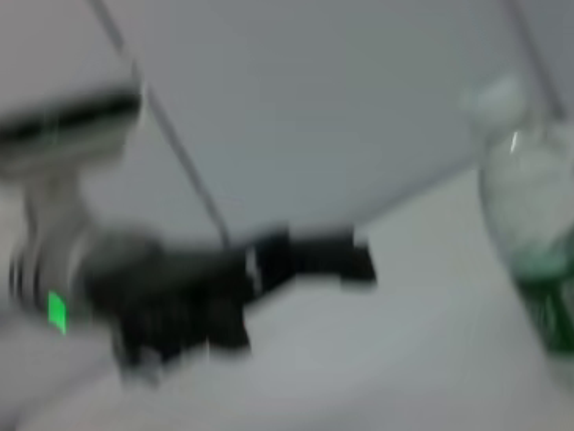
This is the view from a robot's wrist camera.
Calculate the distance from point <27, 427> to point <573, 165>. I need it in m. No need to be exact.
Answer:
0.56 m
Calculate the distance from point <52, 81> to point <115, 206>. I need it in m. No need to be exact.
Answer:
0.12 m
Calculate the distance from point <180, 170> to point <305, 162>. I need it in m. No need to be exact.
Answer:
0.12 m
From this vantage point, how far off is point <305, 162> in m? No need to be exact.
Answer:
0.91 m
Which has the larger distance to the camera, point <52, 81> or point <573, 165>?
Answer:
Point <52, 81>
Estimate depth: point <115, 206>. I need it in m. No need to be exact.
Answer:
0.87 m
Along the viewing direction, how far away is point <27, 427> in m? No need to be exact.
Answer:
0.84 m
